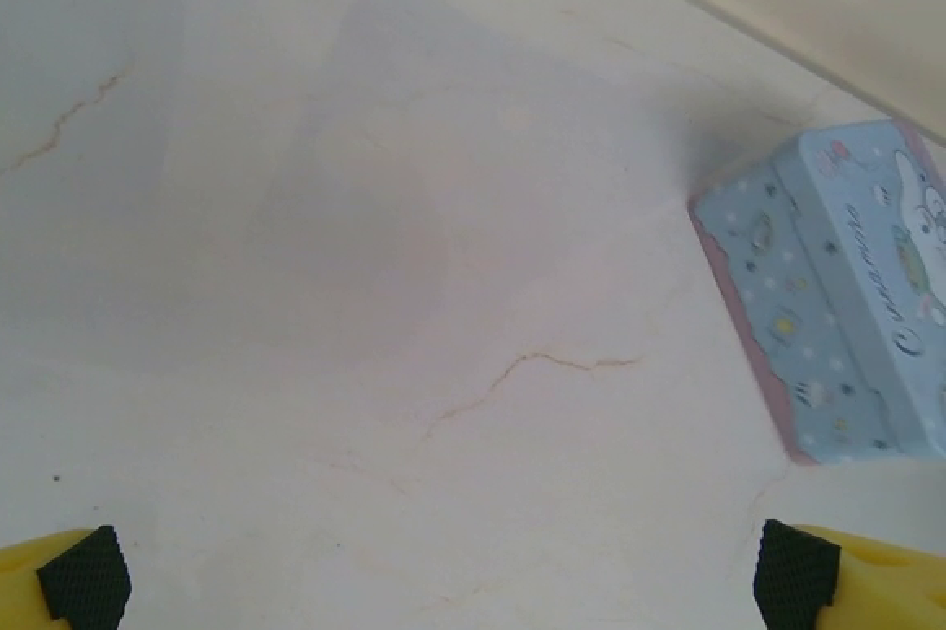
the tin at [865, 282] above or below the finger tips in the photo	Above.
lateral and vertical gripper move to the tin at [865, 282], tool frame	Right 21 cm; down 5 cm.
